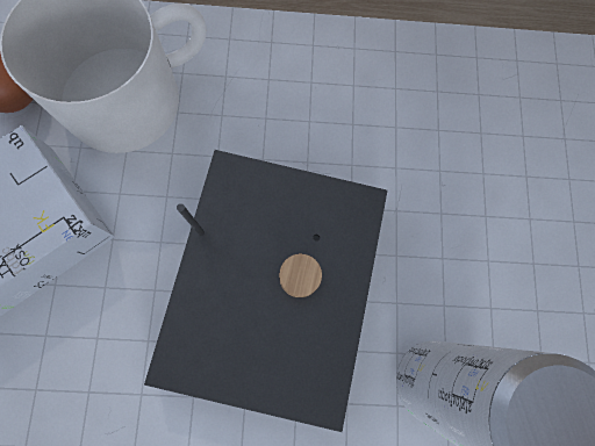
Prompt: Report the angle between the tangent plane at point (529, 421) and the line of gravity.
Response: 90 deg

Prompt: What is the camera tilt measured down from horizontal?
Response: 76 deg

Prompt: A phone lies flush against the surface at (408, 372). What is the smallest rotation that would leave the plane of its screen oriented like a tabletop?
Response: 90 deg

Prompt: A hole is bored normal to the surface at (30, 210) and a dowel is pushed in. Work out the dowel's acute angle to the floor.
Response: 90 deg

